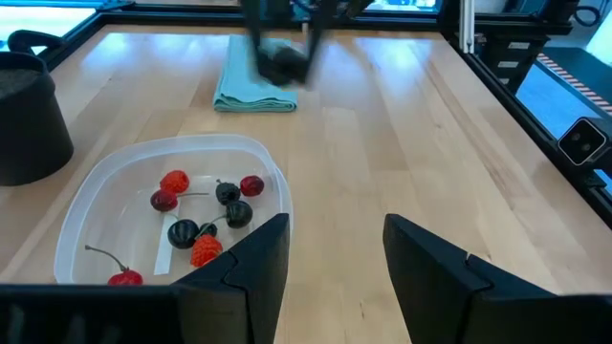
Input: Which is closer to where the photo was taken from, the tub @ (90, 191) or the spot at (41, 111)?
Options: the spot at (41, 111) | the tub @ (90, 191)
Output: the tub @ (90, 191)
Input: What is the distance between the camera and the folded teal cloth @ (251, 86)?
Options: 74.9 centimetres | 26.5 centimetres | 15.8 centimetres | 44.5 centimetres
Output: 44.5 centimetres
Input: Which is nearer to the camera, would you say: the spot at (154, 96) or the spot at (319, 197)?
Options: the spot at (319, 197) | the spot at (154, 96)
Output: the spot at (319, 197)
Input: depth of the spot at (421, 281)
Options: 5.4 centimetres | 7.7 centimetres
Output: 7.7 centimetres
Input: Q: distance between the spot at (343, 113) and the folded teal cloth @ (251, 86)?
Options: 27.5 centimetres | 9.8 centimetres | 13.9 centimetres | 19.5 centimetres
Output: 13.9 centimetres
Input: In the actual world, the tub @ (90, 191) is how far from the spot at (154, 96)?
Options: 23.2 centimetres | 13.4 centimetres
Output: 23.2 centimetres
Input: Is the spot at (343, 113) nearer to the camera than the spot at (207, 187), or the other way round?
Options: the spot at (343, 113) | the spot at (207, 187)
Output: the spot at (207, 187)
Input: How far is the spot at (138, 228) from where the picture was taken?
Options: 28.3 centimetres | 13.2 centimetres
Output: 28.3 centimetres
